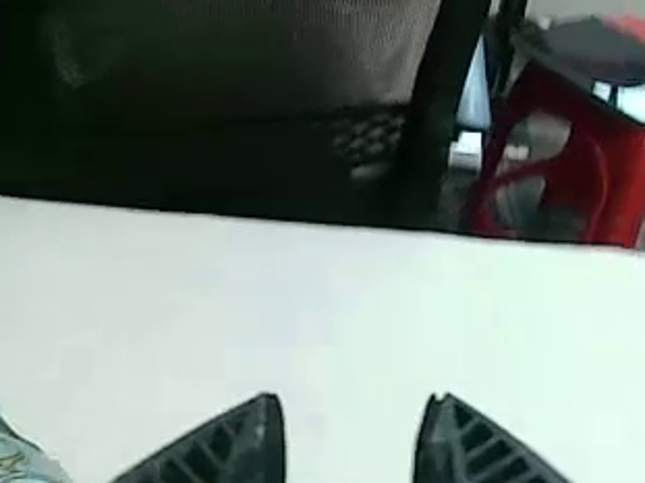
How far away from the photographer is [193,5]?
2.238 feet

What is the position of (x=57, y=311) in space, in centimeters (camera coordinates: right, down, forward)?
(-12.7, 3.4, 45.0)

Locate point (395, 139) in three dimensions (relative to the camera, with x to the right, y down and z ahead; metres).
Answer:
(0.059, -0.083, 0.762)

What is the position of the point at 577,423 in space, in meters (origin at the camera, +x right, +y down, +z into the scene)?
(0.117, 0.084, 0.424)

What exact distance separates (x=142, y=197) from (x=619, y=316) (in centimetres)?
43.7

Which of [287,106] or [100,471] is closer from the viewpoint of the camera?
[100,471]

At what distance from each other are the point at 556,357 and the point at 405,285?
0.085m

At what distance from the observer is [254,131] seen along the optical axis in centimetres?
75.8

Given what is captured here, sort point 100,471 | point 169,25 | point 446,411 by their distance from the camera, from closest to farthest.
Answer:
point 446,411 < point 100,471 < point 169,25

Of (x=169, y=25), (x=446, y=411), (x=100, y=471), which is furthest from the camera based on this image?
(x=169, y=25)

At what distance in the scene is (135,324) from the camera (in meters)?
0.448

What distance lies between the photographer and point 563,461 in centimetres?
40.8

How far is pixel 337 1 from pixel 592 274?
0.948 feet

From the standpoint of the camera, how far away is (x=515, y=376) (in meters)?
0.442

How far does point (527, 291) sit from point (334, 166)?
12.48 inches

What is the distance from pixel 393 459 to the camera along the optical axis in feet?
1.315

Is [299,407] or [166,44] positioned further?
[166,44]

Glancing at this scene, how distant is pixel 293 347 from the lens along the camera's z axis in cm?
44.5

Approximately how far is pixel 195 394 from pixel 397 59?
14.97 inches

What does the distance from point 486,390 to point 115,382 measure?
171 millimetres

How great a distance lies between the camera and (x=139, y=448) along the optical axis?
0.396 meters

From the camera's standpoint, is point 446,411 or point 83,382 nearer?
point 446,411

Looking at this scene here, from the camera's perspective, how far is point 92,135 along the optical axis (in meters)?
0.778
